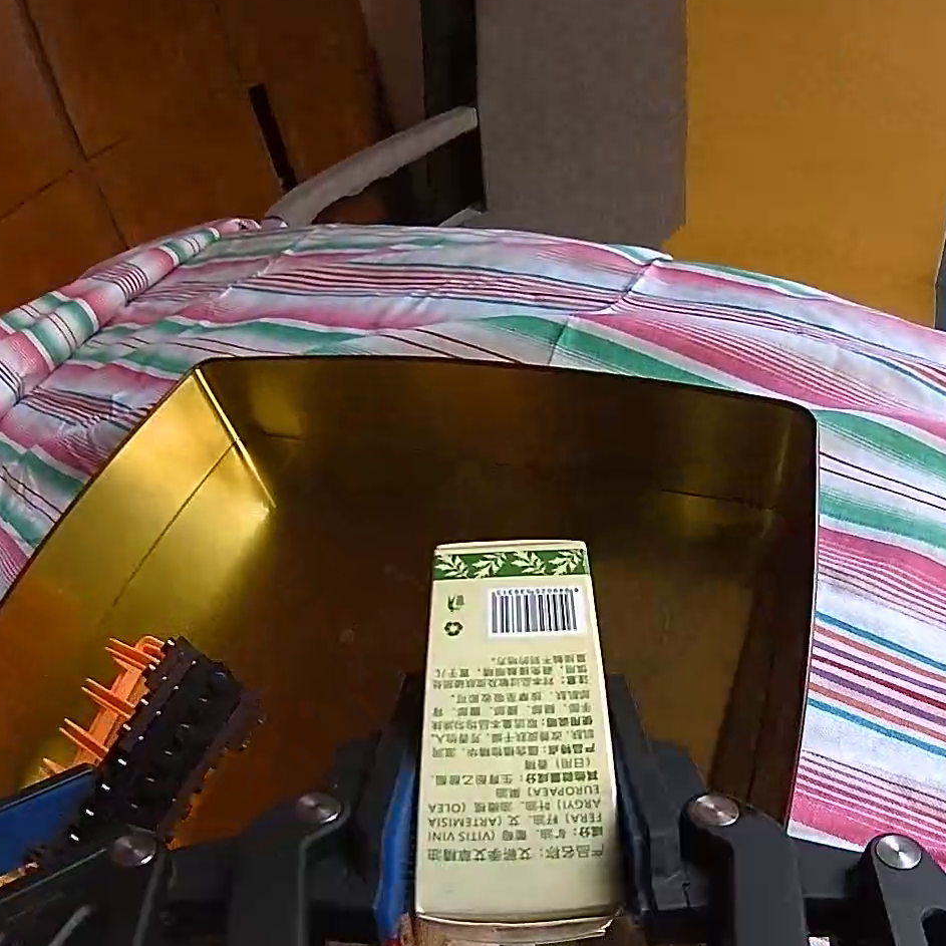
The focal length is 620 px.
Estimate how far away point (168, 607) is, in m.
0.237
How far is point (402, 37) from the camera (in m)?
1.078
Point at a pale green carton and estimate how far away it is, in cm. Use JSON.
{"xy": [515, 708], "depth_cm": 9.6}
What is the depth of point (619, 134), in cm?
76.2
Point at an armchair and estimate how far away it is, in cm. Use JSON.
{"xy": [816, 86], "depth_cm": 55.7}
